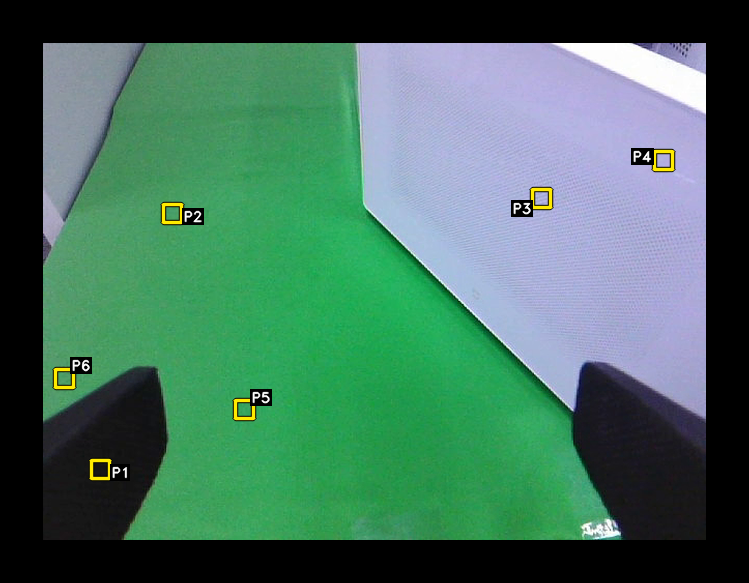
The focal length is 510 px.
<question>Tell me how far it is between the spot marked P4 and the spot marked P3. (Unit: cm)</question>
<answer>8.1cm.</answer>
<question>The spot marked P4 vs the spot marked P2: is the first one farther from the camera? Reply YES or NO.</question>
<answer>NO.</answer>
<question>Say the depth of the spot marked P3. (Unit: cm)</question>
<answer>31.3cm.</answer>
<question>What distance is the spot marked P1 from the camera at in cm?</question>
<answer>9.4cm.</answer>
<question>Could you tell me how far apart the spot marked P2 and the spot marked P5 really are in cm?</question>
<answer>25.8cm.</answer>
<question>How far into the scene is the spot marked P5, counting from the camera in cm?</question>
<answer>39.4cm.</answer>
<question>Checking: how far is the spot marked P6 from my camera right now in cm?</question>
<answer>42.0cm.</answer>
